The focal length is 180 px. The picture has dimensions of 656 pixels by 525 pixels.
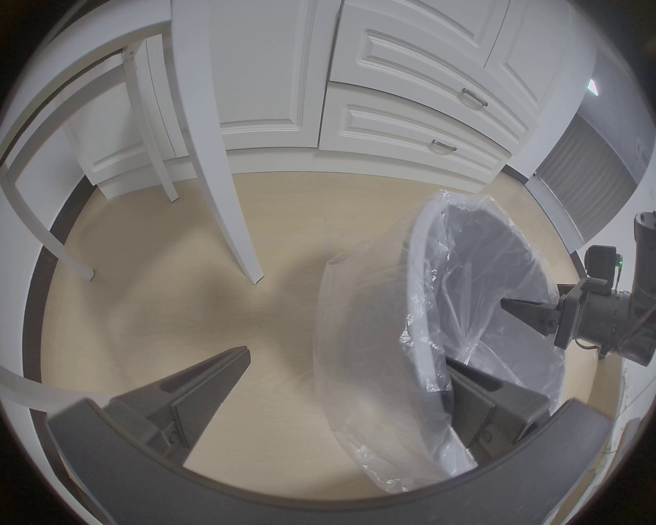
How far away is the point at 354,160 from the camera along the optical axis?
494 mm

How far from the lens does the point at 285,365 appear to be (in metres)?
0.257

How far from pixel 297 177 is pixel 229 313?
414 mm

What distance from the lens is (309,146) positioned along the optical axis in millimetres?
431

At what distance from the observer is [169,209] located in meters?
0.372

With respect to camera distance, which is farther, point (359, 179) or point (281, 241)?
point (359, 179)

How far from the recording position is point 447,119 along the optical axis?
1.184 ft

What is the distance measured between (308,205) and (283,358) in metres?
0.348

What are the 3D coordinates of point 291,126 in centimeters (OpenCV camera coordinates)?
(-9.1, -34.4, 37.2)

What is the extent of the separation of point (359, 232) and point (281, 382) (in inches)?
13.77

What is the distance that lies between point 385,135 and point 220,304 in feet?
1.897

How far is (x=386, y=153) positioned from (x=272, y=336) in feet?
1.857

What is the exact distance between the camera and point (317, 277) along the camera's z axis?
345 millimetres

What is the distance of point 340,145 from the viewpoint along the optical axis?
1.437ft

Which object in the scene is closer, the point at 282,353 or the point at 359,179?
the point at 282,353

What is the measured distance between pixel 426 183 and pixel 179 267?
82.4cm

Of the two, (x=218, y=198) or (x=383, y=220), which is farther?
(x=383, y=220)

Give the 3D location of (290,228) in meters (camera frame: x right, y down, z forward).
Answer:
(-0.084, -0.079, 0.394)

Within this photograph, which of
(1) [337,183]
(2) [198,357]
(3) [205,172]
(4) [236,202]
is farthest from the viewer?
(1) [337,183]

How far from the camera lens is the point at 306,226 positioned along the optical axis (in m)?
0.404

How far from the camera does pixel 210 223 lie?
0.368 metres

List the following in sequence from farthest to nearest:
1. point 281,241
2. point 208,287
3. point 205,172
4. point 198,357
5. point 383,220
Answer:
1. point 383,220
2. point 281,241
3. point 208,287
4. point 198,357
5. point 205,172

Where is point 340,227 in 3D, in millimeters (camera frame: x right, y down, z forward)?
(30, -86, 417)
